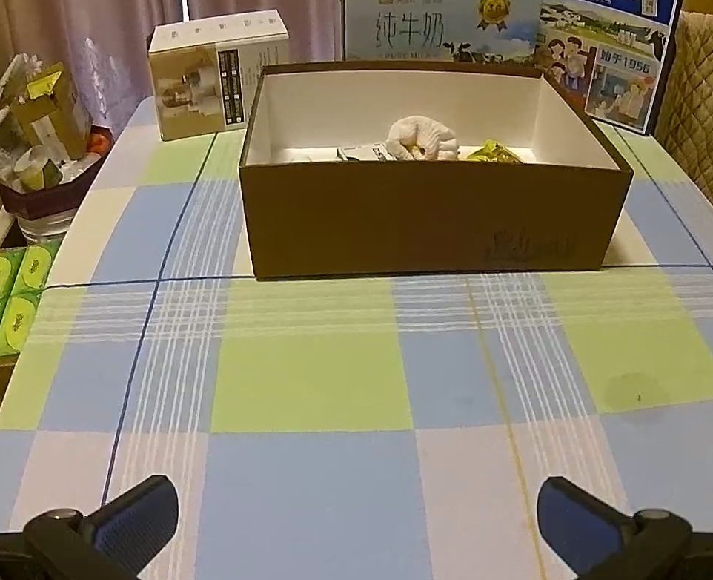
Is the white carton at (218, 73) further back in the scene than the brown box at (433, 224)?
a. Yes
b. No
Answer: a
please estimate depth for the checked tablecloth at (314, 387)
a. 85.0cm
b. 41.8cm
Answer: b
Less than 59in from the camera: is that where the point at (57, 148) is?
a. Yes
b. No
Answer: a
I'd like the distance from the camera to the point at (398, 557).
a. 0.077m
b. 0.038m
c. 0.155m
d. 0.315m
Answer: d
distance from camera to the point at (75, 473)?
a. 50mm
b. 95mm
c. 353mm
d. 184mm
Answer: c
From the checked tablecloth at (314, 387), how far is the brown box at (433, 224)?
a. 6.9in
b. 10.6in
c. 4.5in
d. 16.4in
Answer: a
